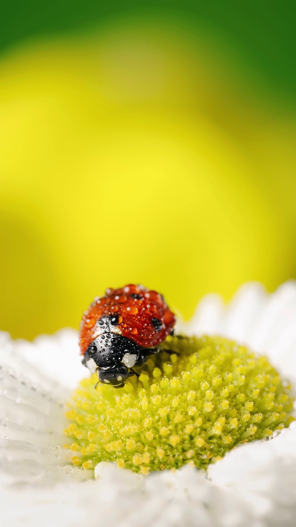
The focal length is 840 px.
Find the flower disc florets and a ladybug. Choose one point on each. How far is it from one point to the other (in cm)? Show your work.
Flower disc florets: at (180, 407), depth ≈ 4.6 cm
Ladybug: at (123, 331), depth ≈ 4.5 cm
Difference in the image plane ≈ 0.5 cm
Depth difference = 4.6 − 4.5 = 0.1 cm
Total distance = √(difference in the image plane² + depth difference²) = √(0.5² + 0.1²) = 0.5 cm
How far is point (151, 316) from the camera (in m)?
0.05
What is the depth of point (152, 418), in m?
0.05
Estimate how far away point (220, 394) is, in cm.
4.7
